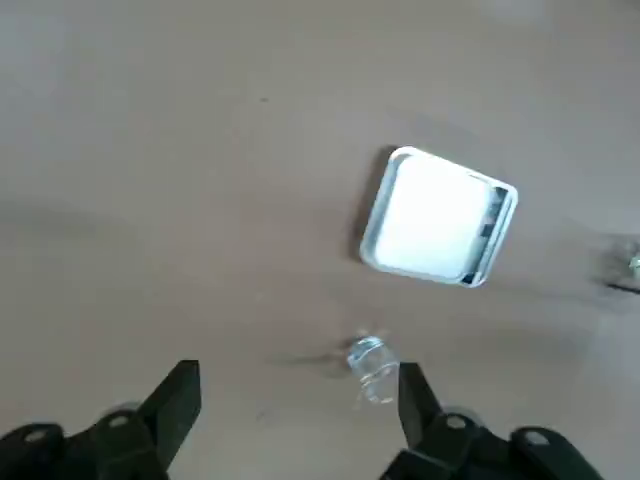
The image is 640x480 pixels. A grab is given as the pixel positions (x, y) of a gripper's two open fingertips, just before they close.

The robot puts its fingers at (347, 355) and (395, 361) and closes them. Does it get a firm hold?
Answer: Yes

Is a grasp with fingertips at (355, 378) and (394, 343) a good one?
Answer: Yes

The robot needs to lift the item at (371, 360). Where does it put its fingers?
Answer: [[355, 379], [397, 346]]

